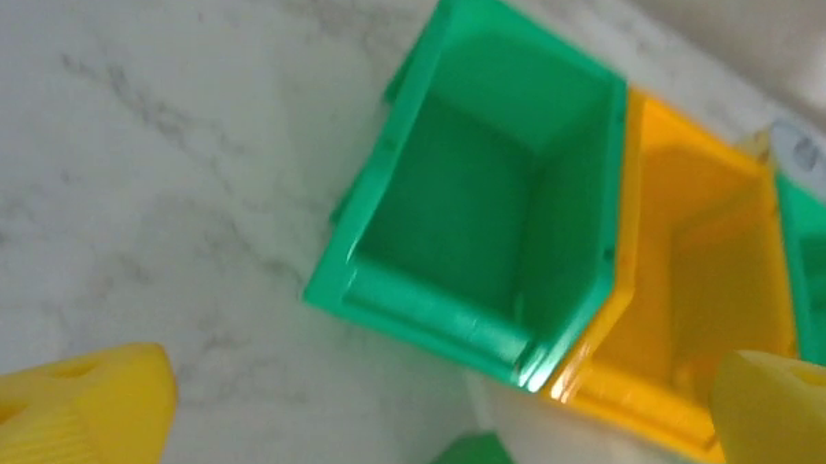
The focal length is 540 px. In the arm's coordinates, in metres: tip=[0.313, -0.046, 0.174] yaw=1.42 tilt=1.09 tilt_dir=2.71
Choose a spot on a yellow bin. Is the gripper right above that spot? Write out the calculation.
Yellow bin: pixel (703, 288)
Going straight down, the gripper lands at: (263, 443)
Error right in the image ≈ 0.274 m
Error up in the image ≈ 0.109 m
Image right, in the arm's axes = (cos(yaw), sin(yaw)) = (cos(1.42), sin(1.42)) = (0.150, 0.989)
Image up, in the arm's axes = (-sin(yaw), cos(yaw)) = (-0.989, 0.150)
Move = error right × image right + error up × image up = 0.274 × (0.150, 0.989) + 0.109 × (-0.989, 0.150) = (-0.067, 0.287) m
Target = tip + move = (0.313, -0.046) + (-0.067, 0.287) = (0.246, 0.241) m
Length of the move = √((-0.067)² + 0.287²) = 0.295 m
Lined up (within 0.02 m)? 0.295 ≥ 0.02, so no
